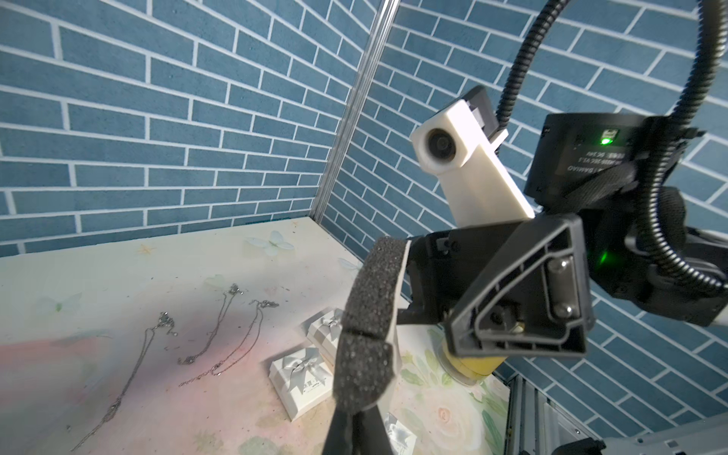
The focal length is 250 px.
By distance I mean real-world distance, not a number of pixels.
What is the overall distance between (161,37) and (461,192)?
48.0 cm

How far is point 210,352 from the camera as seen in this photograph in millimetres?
369

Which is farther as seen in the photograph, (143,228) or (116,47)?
(143,228)

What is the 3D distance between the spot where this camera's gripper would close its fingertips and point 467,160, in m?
0.124

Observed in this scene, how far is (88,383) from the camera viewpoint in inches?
11.26

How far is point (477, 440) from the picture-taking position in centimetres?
44.1

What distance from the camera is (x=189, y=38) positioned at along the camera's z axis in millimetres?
395

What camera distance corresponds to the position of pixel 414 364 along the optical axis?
20.30 inches

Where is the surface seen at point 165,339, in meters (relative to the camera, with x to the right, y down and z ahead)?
(-0.267, 0.124, 0.357)

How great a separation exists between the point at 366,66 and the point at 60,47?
0.588m

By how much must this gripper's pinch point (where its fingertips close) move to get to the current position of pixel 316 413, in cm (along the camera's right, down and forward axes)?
(-5.6, 17.5, 26.8)

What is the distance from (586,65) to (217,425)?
0.809 meters

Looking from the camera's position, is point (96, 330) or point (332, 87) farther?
point (332, 87)

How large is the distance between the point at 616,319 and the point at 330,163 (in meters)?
0.771

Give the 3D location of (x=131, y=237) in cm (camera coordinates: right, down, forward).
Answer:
(-42.5, -1.2, 48.3)

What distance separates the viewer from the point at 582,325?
116 millimetres

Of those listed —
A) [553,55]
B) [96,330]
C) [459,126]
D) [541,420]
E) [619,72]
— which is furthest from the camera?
[541,420]

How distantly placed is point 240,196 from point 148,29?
1.039 feet

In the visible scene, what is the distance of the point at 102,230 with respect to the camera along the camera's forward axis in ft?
1.453

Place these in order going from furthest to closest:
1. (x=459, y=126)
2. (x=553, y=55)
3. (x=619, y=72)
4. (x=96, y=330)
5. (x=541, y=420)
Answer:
(x=541, y=420) → (x=553, y=55) → (x=619, y=72) → (x=96, y=330) → (x=459, y=126)

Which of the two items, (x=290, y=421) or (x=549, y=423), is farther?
(x=549, y=423)

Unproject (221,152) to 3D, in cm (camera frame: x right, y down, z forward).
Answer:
(-27.8, -17.6, 52.8)

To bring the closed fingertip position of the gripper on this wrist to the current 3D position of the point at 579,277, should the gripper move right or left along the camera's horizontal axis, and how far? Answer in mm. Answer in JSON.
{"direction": "right", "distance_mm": 101}

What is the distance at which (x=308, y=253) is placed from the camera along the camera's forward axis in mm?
664

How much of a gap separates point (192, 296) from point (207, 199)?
22.3 cm

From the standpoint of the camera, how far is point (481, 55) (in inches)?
22.29

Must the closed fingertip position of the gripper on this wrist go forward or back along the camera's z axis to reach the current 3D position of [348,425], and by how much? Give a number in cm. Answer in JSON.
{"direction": "back", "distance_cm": 2.4}
